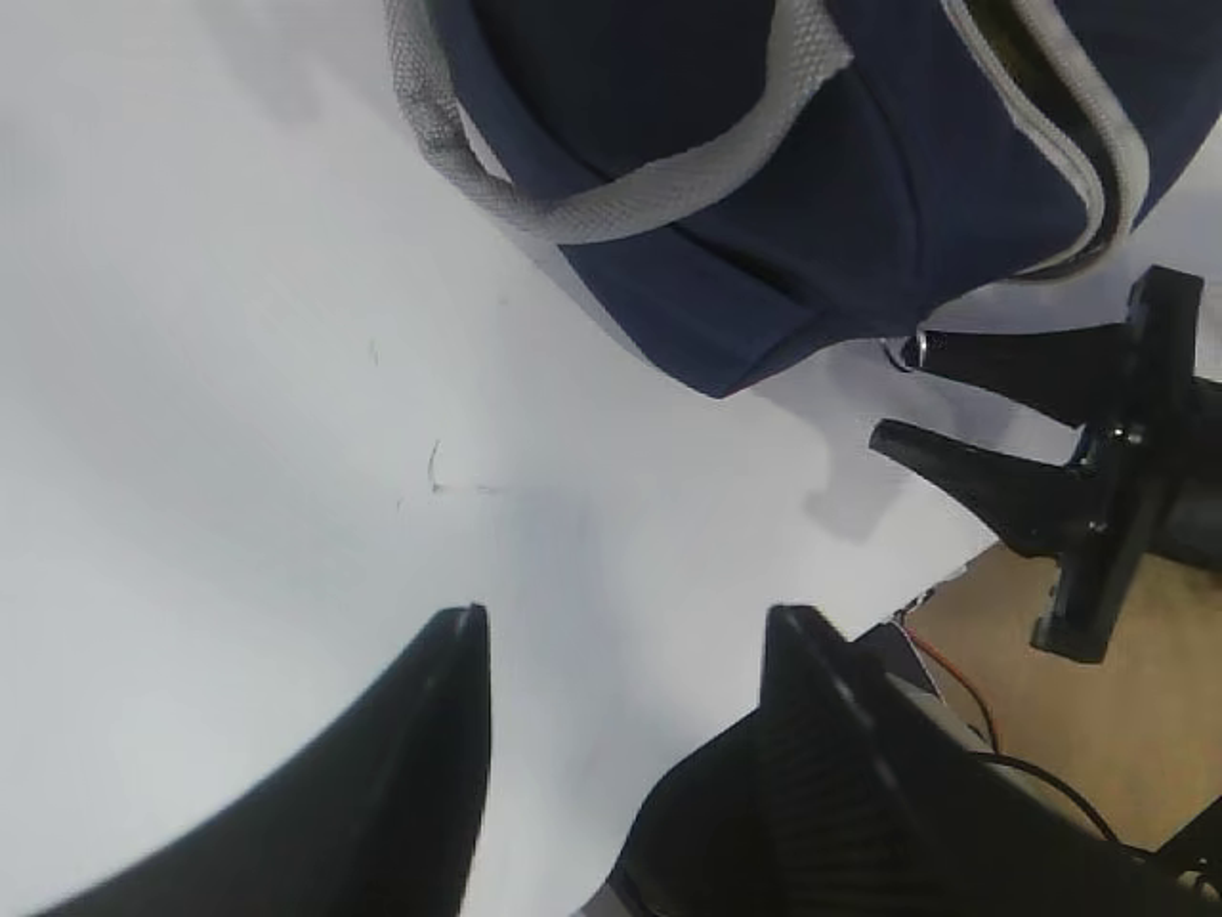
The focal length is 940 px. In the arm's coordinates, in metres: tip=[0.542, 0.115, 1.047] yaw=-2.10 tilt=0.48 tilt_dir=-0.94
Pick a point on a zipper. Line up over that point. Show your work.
Zipper: pixel (1058, 100)
Where the gripper would land: (486, 552)
Offset right in the image ≈ 0.100 m
Offset up in the image ≈ 0.105 m
Image right, in the arm's axes = (cos(yaw), sin(yaw)) = (cos(-2.10), sin(-2.10)) = (-0.505, -0.863)
Image up, in the arm's axes = (-sin(yaw), cos(yaw)) = (0.863, -0.505)
Move = offset right × image right + offset up × image up = 0.100 × (-0.505, -0.863) + 0.105 × (0.863, -0.505) = (0.040, -0.139) m
Target = tip + move = (0.542, 0.115) + (0.040, -0.139) = (0.582, -0.024) m
Distance to move = √(0.040² + (-0.139)²) = 0.145 m
Lined up to begin with (within 0.02 m)? 0.145 ≥ 0.02, so no
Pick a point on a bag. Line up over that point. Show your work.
Bag: pixel (770, 180)
Where the gripper would land: (486, 552)
Offset right in the image ≈ 0.051 m
Offset up in the image ≈ 0.096 m
Image right, in the arm's axes = (cos(yaw), sin(yaw)) = (cos(-2.10), sin(-2.10)) = (-0.505, -0.863)
Image up, in the arm's axes = (-sin(yaw), cos(yaw)) = (0.863, -0.505)
Move = offset right × image right + offset up × image up = 0.051 × (-0.505, -0.863) + 0.096 × (0.863, -0.505) = (0.057, -0.092) m
Target = tip + move = (0.542, 0.115) + (0.057, -0.092) = (0.599, 0.023) m
Distance to move = √(0.057² + (-0.092)²) = 0.108 m
Lined up to begin with (within 0.02 m)? 0.108 ≥ 0.02, so no
